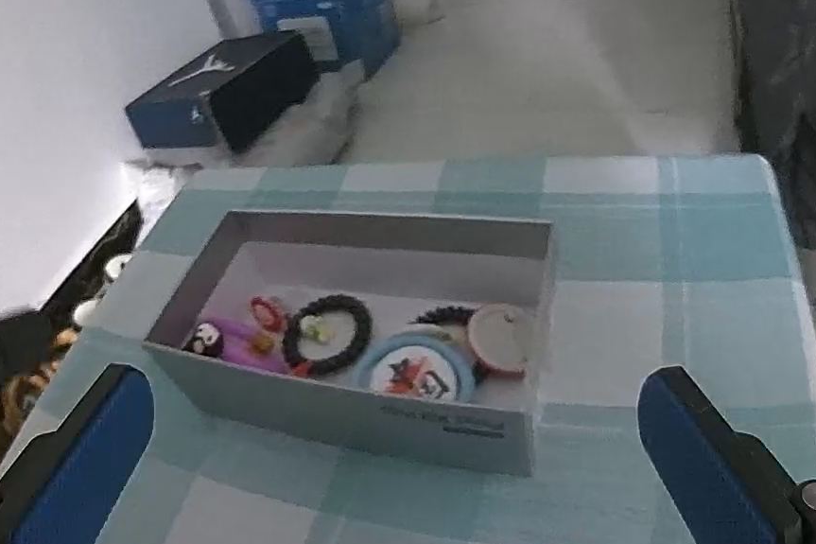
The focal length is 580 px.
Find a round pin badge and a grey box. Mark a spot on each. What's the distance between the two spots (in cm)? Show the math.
Round pin badge: pixel (407, 365), depth ≈ 26.8 cm
Grey box: pixel (401, 263), depth ≈ 30.2 cm
Offset across the image ≈ 4.5 cm
Depth offset = 30.2 − 26.8 = 3.4 cm
Distance = √(offset across the image² + depth offset²) = √(4.5² + 3.4²) = 5.6 cm
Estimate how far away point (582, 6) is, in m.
1.59
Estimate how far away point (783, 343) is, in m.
0.23
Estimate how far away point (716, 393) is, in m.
0.23
